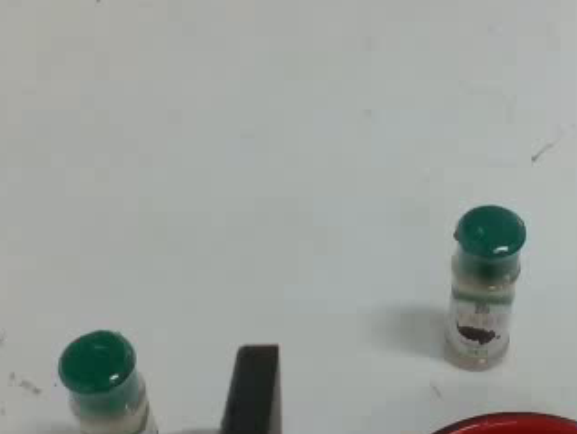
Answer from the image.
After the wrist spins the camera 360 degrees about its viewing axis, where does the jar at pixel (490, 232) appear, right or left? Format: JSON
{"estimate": "right"}

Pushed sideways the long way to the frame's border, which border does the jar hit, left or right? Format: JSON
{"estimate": "left"}

